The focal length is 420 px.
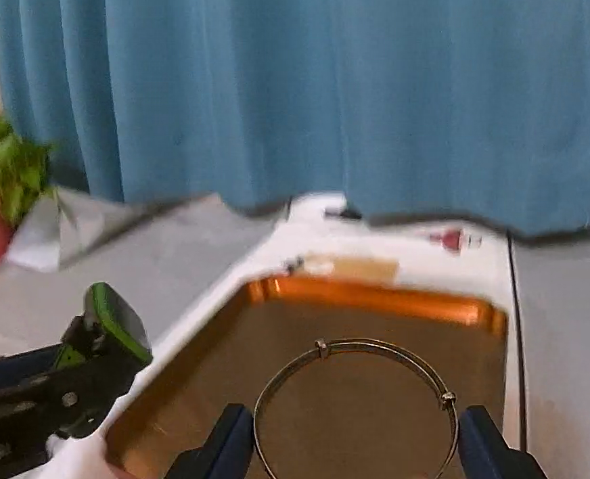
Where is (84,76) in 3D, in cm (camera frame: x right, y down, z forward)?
(-38.1, -29.9, 63.9)

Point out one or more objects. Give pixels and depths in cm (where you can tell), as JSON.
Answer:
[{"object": "thin silver bangle", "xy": [356, 429]}, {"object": "blue curtain", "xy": [353, 34], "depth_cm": 44.7}]

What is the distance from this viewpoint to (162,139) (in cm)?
67.6

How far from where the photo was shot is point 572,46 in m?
0.332

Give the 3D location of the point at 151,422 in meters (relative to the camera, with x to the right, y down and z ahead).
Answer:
(-0.109, 0.128, 0.270)

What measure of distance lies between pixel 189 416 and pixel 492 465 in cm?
24.6

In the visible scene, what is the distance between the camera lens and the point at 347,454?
0.225m

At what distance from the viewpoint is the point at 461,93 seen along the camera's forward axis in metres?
0.436

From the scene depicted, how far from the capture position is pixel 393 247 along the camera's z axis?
0.493m

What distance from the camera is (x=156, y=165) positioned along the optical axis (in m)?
0.690

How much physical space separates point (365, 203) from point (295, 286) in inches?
6.79

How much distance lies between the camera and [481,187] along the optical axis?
45.7cm

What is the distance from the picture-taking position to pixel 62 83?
68.7 cm

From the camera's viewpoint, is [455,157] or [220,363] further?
[455,157]

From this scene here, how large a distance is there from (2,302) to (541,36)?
0.787m

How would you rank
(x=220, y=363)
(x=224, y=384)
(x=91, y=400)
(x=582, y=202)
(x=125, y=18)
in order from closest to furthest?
(x=91, y=400), (x=224, y=384), (x=220, y=363), (x=582, y=202), (x=125, y=18)

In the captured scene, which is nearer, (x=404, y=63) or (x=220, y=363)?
(x=220, y=363)

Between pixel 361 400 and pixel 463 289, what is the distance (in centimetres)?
17.5
